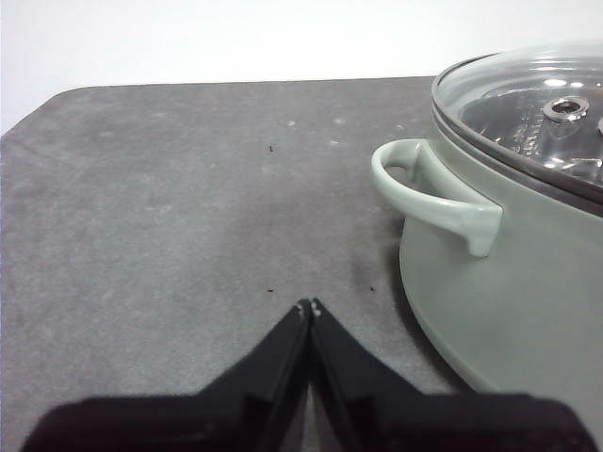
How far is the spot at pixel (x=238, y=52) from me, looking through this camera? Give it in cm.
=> About 71.4 centimeters.
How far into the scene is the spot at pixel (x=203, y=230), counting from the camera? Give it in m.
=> About 0.373 meters.
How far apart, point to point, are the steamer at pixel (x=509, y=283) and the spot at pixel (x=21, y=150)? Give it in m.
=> About 0.558 meters.
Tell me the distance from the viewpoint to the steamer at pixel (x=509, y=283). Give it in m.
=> About 0.180 meters.
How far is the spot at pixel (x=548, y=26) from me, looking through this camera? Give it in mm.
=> About 723 millimeters.
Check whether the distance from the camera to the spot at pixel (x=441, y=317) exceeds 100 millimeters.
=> Yes.
